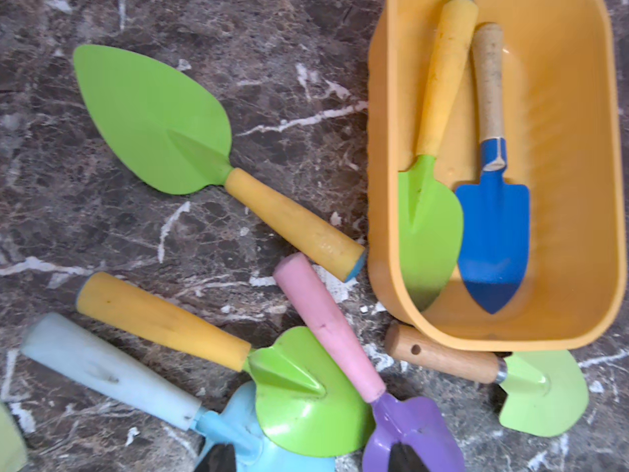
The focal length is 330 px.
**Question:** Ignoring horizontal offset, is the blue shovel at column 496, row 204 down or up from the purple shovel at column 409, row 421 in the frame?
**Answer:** up

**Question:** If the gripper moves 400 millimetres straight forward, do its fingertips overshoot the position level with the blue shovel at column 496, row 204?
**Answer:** yes

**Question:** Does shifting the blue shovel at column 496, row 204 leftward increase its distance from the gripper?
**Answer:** no

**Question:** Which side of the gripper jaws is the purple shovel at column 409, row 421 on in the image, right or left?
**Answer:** right

